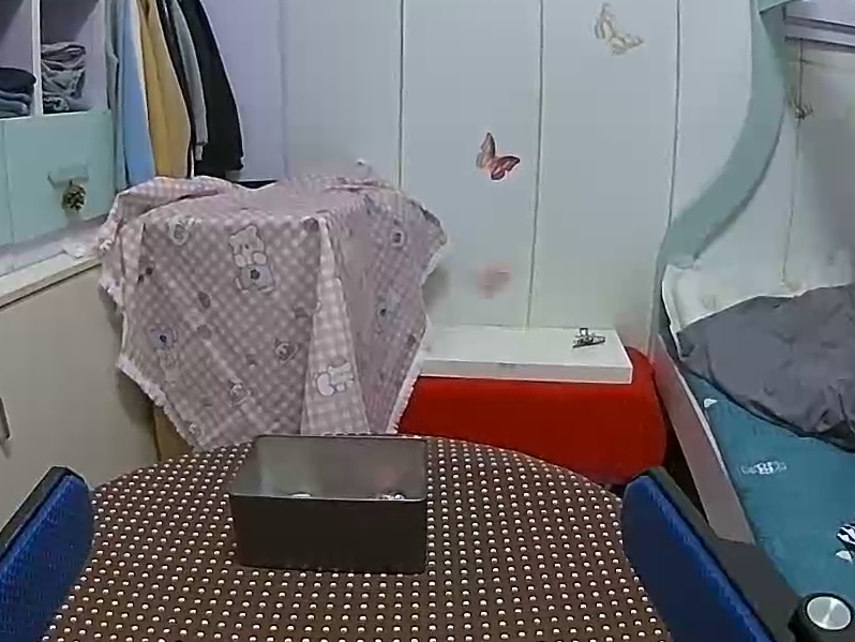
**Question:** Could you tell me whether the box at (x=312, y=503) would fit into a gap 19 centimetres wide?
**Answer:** Yes

